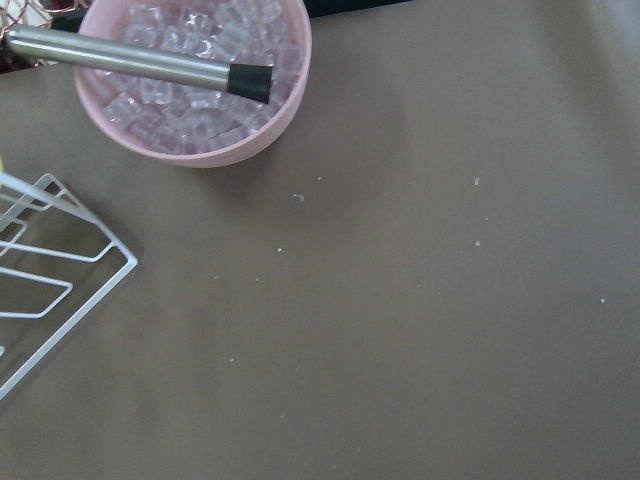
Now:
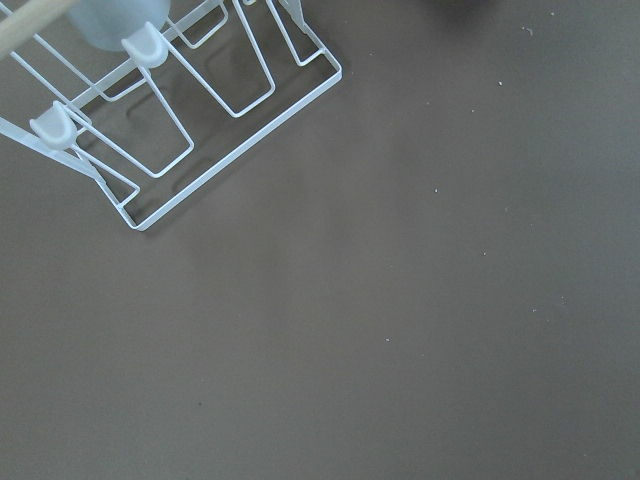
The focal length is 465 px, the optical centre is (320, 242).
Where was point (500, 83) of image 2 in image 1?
[279, 249]
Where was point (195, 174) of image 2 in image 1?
[8, 376]
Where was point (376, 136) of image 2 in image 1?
[171, 315]
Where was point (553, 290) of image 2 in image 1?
[347, 445]
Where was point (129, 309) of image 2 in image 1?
out of view
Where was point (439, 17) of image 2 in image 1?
[220, 195]
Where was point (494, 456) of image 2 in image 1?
out of view
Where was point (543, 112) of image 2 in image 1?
[320, 271]
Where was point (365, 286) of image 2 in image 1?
[171, 466]
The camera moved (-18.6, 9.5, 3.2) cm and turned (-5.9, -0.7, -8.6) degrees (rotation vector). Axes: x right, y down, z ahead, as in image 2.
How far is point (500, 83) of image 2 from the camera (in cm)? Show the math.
In image 1: (279, 249)
Lens distortion: small
Without the rotation = (279, 249) rotated by (5.9, 0.7, 8.6) degrees = (288, 195)
Parallax in x = 288 - 500 = -212 px
Pixels from centre = 288 - 320 = -32 px
Depth = (focal length * move right - pixels from centre * move ahead) / parallax = (465 * (-18.6) - (-32) * 3.2) / (-212) = (-8649 - (-102.4)) / (-212) = -8546.6 / (-212) = 40.3 cm
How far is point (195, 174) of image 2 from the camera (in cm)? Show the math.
In image 1: (8, 376)
Lens distortion: small
Without the rotation = (8, 376) rotated by (5.9, 0.7, 8.6) degrees = (9, 279)
Parallax in x = 9 - 195 = -186 px
Pixels from centre = 9 - 320 = -311 px
Depth = (focal length * move right - pixels from centre * move ahead) / parallax = (465 * (-18.6) - (-311) * 3.2) / (-186) = (-8649 - (-995.2)) / (-186) = -7653.8 / (-186) = 41.1 cm
